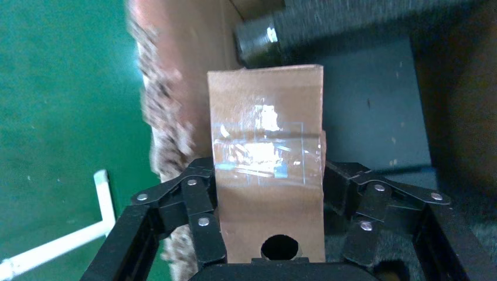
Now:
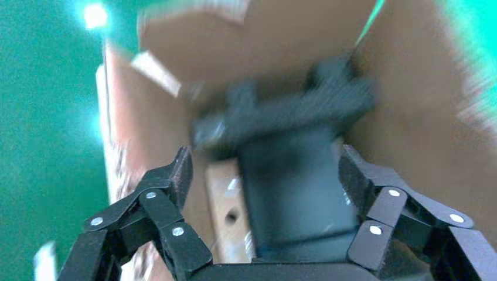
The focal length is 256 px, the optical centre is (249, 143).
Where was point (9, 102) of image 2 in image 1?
out of view
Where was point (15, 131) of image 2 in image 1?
[41, 33]
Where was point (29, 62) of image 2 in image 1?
out of view
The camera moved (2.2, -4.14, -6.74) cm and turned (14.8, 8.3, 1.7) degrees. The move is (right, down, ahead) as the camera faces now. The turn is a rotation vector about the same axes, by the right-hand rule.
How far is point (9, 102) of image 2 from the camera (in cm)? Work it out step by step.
Same point in image 1: out of view, so can't triangulate
Depth by eye ≈ 46.2 cm
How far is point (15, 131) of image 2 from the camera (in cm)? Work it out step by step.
Same point in image 1: (41, 33)
Lens distortion: small
Without the rotation = (41, 33) rotated by (-14.8, -8.3, -1.7) degrees = (-12, 102)
Disparity in y = 102 - 131 = -29 px
Pixels from centre = 102 - 143 = -41 px
Depth = (focal length × move down - pixels from centre × move ahead) / disparity = (256 × (-4.14) - (-41) × (-6.74)) / (-29) = (-1059.84 - 276.34) / (-29) = -1336.18 / (-29) = 46.1 cm
